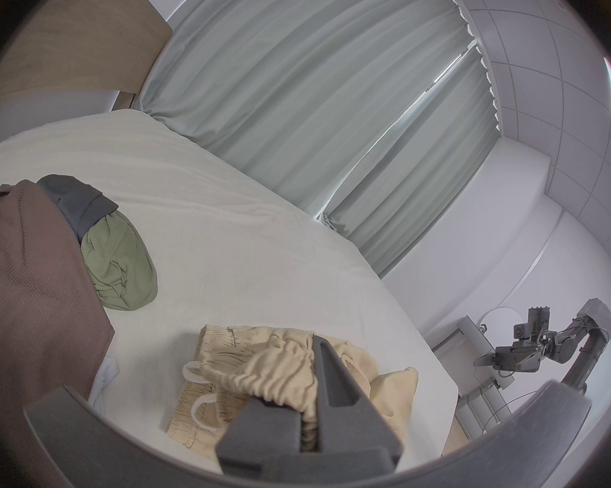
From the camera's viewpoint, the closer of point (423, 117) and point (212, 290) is point (212, 290).
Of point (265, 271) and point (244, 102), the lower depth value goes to point (265, 271).
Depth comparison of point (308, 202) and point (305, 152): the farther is point (308, 202).
